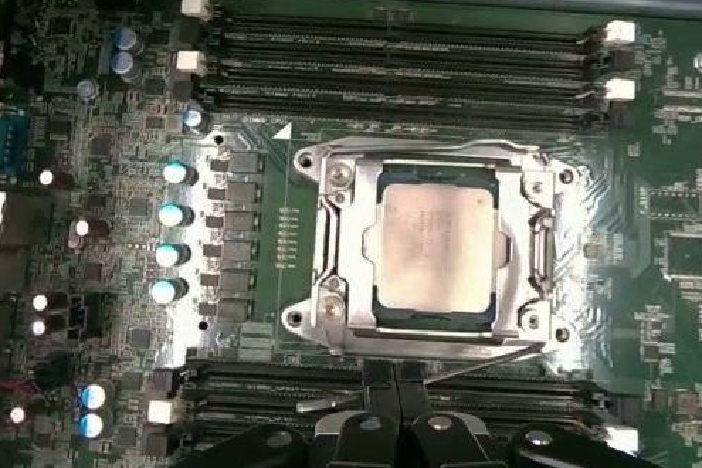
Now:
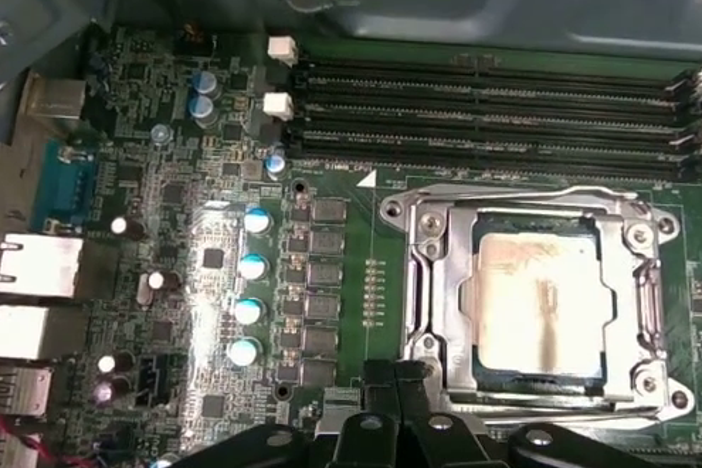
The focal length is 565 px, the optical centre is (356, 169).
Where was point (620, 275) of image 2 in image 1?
[516, 223]
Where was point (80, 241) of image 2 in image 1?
[3, 195]
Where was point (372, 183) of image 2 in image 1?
[287, 136]
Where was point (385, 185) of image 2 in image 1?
[299, 137]
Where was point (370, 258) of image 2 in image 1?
[284, 206]
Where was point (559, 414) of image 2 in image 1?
[450, 348]
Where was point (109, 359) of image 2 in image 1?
[42, 298]
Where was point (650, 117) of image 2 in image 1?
[558, 70]
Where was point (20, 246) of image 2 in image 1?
out of view
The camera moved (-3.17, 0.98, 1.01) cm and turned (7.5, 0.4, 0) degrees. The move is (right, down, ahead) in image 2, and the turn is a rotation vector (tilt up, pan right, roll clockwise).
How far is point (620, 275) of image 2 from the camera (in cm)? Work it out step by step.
Same point in image 1: (516, 223)
Lens distortion: small
Without the rotation = (516, 223) rotated by (-7.5, -0.4, 0) degrees = (515, 299)
Shift in x = 515 - 620 = -105 px
Pixels from centre = 515 - 356 = 159 px
Depth = (focal length * move right - pixels from centre * move ahead) / shift = (565 * (-3.17) - 159 * 1.01) / (-105) = (-1791.05 - 160.59) / (-105) = -1951.64 / (-105) = 18.6 cm
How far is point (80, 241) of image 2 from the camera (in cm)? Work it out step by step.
Same point in image 1: (3, 195)
Lens distortion: small
Without the rotation = (3, 195) rotated by (-7.5, -0.4, 0) degrees = (-8, 270)
Shift in x = -8 - 80 = -88 px
Pixels from centre = -8 - 356 = -364 px
Depth = (focal length * move right - pixels from centre * move ahead) / shift = (565 * (-3.17) - (-364) * 1.01) / (-88) = (-1791.05 - (-367.64)) / (-88) = -1423.41 / (-88) = 16.2 cm
